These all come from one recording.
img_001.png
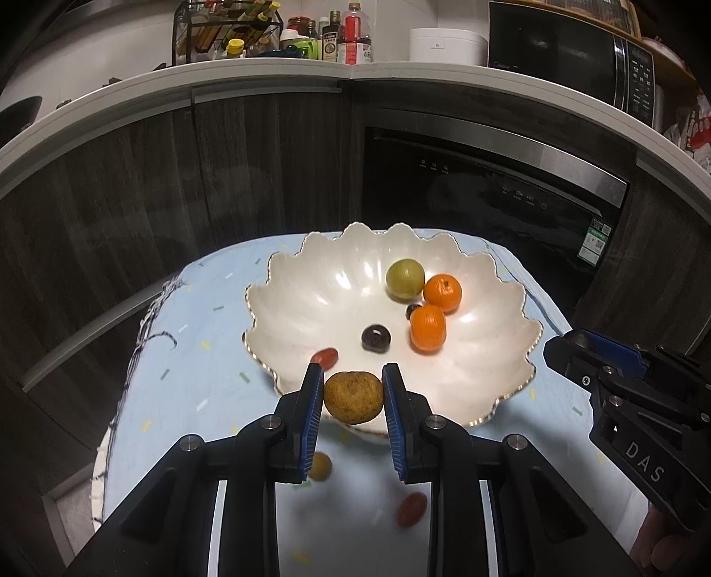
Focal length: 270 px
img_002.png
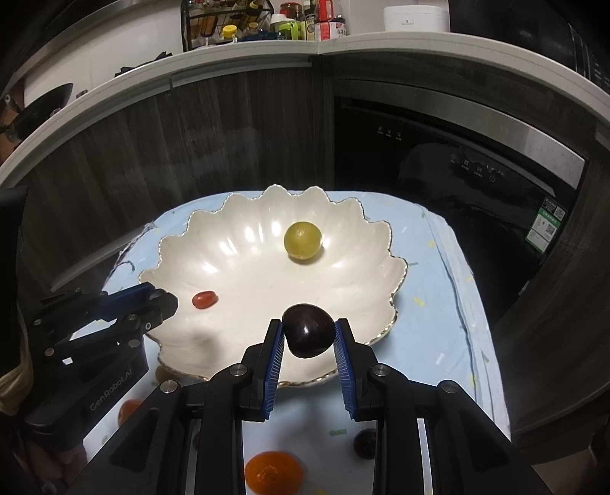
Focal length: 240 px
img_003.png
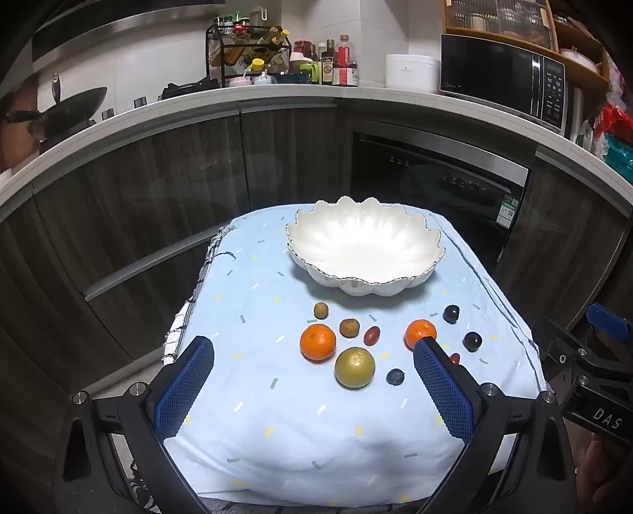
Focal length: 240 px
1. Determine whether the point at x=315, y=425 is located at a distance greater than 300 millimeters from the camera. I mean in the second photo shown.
no
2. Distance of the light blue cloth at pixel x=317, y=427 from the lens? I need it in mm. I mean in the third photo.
227
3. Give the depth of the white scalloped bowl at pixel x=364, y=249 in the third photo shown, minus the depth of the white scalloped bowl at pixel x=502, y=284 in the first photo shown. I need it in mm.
201
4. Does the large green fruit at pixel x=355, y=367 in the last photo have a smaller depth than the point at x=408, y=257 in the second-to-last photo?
yes
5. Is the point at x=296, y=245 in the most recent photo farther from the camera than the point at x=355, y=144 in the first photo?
no
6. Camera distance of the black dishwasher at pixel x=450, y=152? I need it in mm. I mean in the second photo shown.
329
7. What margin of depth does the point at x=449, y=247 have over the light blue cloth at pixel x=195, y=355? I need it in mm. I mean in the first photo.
71
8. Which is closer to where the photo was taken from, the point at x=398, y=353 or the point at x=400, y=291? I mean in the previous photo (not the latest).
point at x=398, y=353
